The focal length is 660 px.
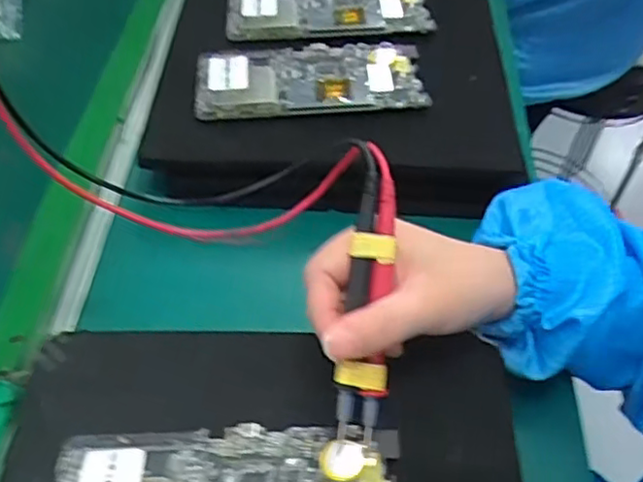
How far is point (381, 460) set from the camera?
302 mm

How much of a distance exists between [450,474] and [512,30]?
0.705 m

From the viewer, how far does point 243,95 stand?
1.520ft

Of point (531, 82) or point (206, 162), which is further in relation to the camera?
point (531, 82)

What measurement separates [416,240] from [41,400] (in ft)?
0.672

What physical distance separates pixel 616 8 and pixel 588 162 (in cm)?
58.3

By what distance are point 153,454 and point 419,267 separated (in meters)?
0.154

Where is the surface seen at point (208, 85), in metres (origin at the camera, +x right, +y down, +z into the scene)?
(-0.078, -0.107, 0.479)

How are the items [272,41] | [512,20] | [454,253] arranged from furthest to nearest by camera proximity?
[512,20] → [272,41] → [454,253]

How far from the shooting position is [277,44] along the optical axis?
511mm

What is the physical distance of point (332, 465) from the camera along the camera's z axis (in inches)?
11.77

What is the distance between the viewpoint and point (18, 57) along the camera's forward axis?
0.555 m

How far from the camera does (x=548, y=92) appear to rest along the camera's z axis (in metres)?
0.932

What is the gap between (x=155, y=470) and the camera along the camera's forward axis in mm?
303

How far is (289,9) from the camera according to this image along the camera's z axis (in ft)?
1.809

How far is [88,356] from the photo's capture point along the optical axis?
35.3 cm

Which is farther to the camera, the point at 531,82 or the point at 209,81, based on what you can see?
the point at 531,82

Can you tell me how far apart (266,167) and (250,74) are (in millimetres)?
84

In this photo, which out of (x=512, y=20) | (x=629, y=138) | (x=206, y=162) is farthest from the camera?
(x=629, y=138)

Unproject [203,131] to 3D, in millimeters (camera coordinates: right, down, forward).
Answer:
(-78, -72, 457)

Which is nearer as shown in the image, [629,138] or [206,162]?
[206,162]

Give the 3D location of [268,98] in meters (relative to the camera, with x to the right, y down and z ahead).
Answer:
(-0.035, -0.096, 0.464)

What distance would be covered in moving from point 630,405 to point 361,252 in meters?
0.214
